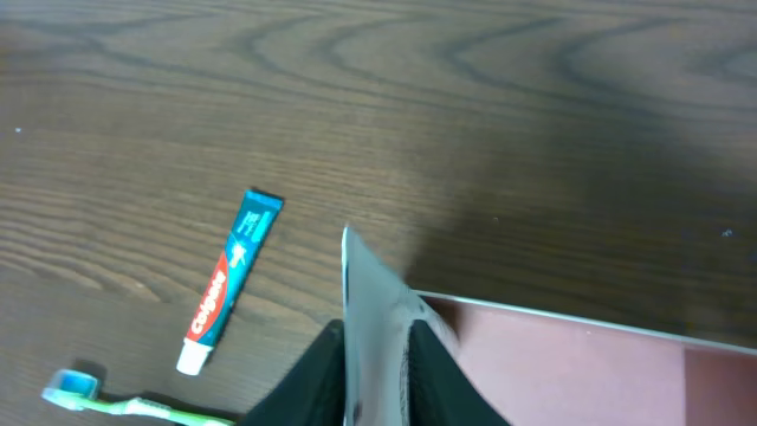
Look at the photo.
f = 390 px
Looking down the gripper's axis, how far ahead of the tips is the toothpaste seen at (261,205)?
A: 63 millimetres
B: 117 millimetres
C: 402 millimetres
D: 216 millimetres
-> D
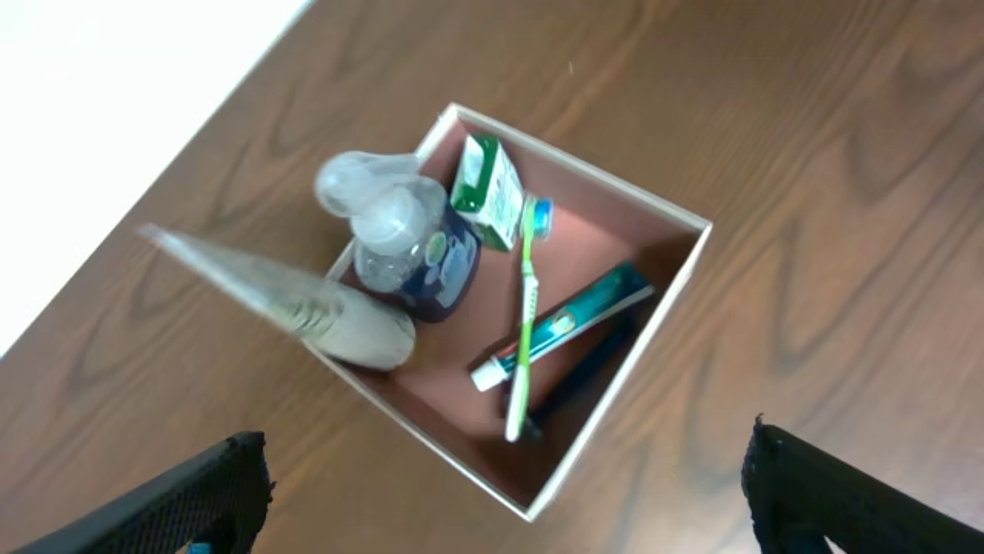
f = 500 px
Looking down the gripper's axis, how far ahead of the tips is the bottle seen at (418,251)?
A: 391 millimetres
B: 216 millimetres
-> B
